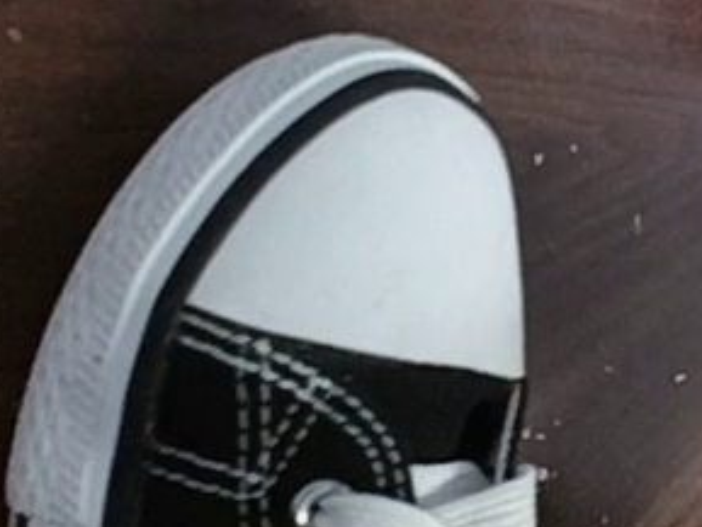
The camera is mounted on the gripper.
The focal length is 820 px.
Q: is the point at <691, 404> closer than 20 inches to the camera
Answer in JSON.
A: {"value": true}
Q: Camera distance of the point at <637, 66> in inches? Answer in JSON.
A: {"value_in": 11.2}
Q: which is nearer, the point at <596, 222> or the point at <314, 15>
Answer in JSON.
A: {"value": "point at <314, 15>"}
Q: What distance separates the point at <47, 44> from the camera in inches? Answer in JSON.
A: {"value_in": 5.0}
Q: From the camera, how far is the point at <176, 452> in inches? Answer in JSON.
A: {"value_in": 4.1}
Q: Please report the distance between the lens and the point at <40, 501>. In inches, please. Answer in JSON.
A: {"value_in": 4.1}
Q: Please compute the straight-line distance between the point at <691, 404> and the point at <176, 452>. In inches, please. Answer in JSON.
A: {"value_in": 10.2}
